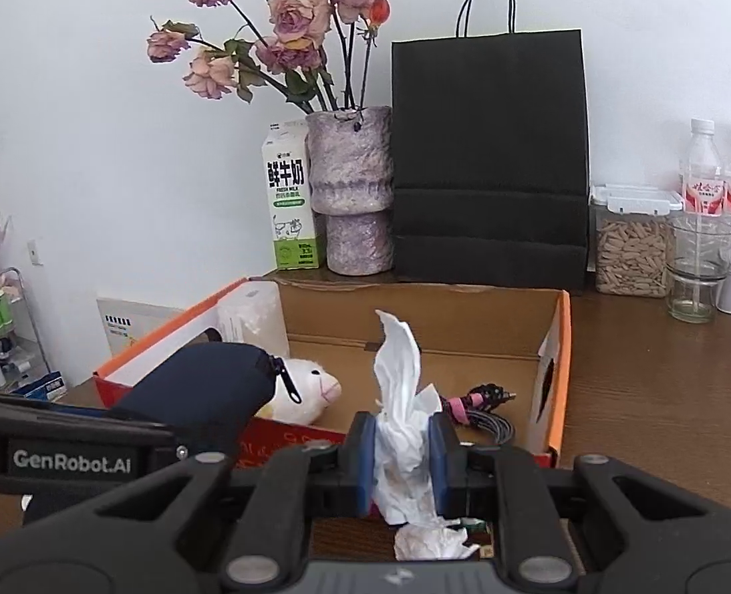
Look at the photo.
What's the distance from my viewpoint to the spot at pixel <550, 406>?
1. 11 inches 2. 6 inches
1.
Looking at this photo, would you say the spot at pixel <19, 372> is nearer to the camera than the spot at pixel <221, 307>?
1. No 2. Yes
1.
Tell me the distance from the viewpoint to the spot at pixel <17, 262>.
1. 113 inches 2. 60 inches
2.
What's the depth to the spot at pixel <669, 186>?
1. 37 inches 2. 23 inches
2.
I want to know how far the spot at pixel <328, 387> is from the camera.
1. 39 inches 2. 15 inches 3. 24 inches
2.
